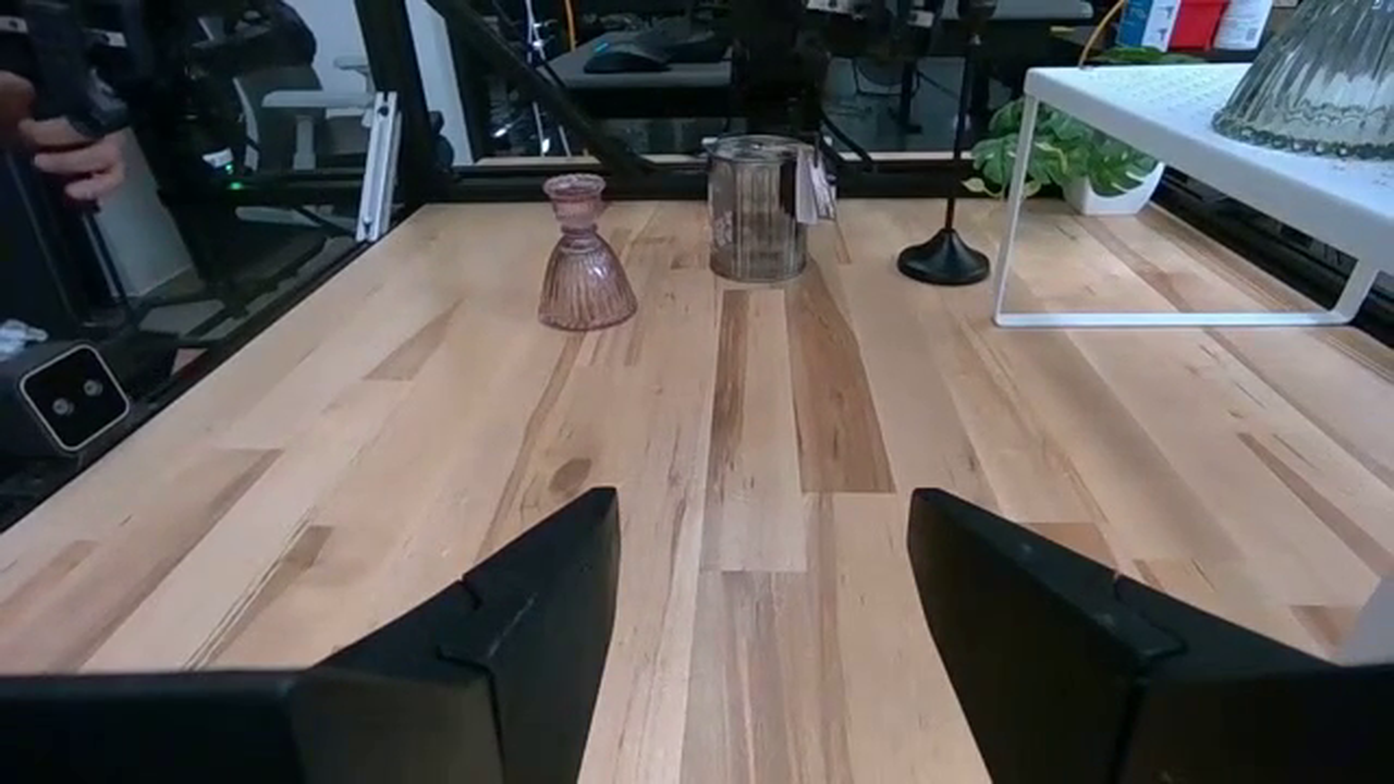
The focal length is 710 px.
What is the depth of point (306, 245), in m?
0.624
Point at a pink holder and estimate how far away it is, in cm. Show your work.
Location: (587, 258)
Edge pixels: (588, 175), (588, 329)
Size in the image = 329 − 175 = 154 px
Actual size ≈ 10.0 cm
Depth = focal length × actual size / size in the image = 710 × 10.0 / 154 = 46.1 cm
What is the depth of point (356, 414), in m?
0.394
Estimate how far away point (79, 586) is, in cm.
28.8
